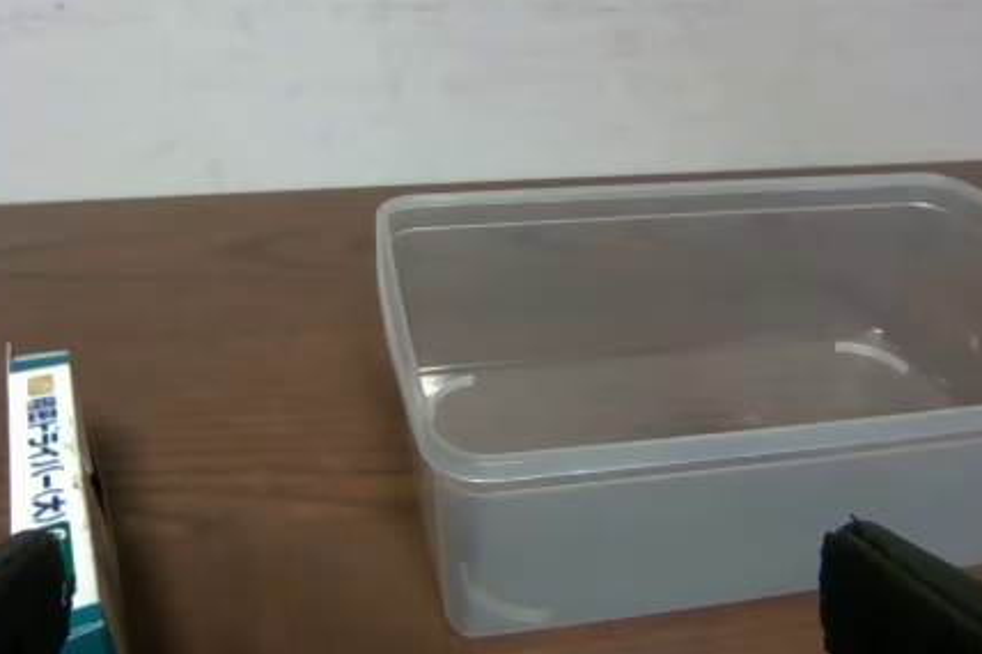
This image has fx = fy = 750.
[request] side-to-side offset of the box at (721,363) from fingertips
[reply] Looks like 14.8 cm right.
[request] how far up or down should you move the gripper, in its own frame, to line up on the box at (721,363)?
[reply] You'd move 14.5 cm down.
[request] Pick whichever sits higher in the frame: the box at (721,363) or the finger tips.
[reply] In the frame, the box at (721,363) appears higher than the finger tips.
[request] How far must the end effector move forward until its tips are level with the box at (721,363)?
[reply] 28.8 cm or so.
